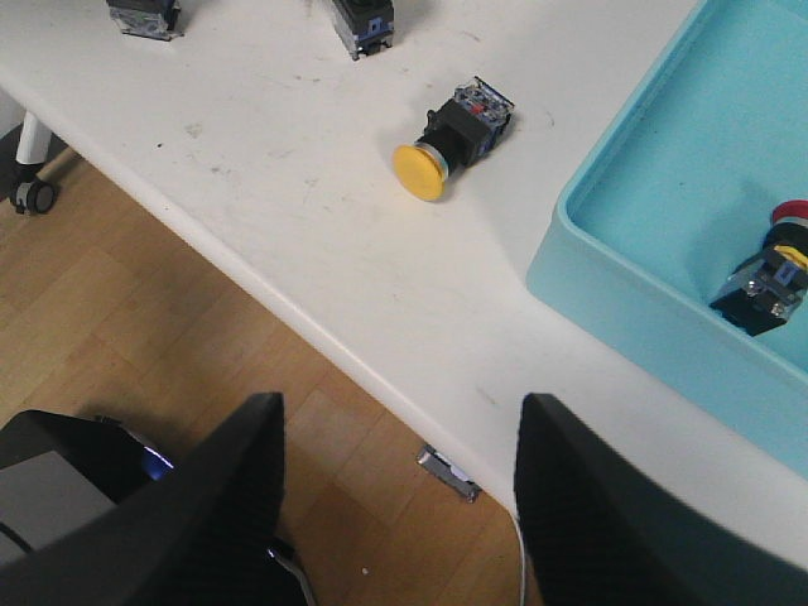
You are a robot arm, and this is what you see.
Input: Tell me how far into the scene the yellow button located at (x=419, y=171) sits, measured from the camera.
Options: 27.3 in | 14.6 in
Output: 14.6 in
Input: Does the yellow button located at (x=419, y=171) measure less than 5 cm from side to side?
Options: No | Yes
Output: Yes
